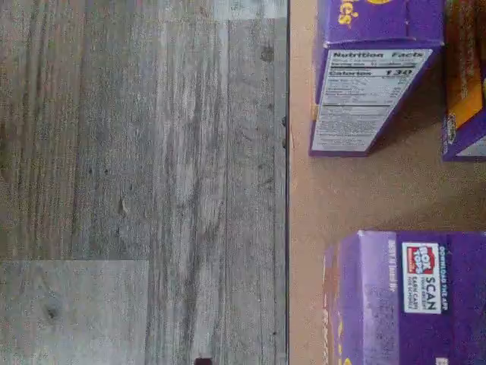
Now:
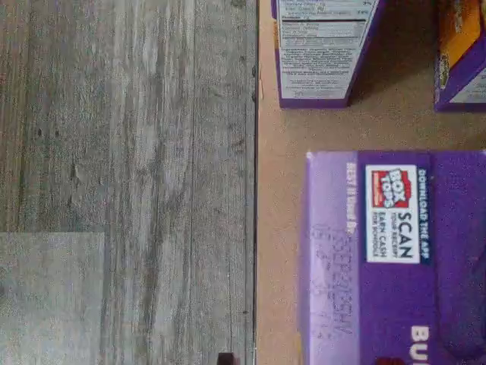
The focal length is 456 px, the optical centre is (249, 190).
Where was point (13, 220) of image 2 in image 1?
[66, 248]
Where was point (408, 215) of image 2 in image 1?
[432, 279]
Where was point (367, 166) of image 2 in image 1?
[403, 243]
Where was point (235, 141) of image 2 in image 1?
[265, 180]
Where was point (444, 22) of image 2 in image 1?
[451, 88]
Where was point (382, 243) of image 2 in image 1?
[415, 299]
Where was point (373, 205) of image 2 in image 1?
[408, 272]
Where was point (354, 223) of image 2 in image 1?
[394, 284]
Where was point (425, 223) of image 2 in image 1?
[445, 285]
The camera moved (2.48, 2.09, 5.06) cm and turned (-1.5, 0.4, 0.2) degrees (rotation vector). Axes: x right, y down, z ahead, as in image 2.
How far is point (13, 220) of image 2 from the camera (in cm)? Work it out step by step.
In image 1: (66, 248)
Lens distortion: small
Corrected for the turn = (66, 248) rotated by (1.5, -0.4, -0.2) degrees = (63, 237)
Parallax in x = 63 - 13 = 50 px
Pixels from centre = 63 - 249 = -186 px
Depth = (focal length * move right - pixels from centre * move ahead) / parallax = (456 * 2.48 - (-186) * 5.06) / 50 = (1130.88 - (-941.16)) / 50 = 2072.04 / 50 = 41.4 cm
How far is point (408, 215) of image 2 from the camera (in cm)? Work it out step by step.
In image 1: (432, 279)
Lens distortion: small
Corrected for the turn = (432, 279) rotated by (1.5, -0.4, -0.2) degrees = (428, 266)
Parallax in y = 266 - 215 = 51 px
Pixels from centre = 266 - 190 = 76 px
Depth = (focal length * move down - pixels from centre * move ahead) / parallax = (456 * 2.09 - 76 * 5.06) / 51 = (953.04 - 384.56) / 51 = 568.48 / 51 = 11.1 cm
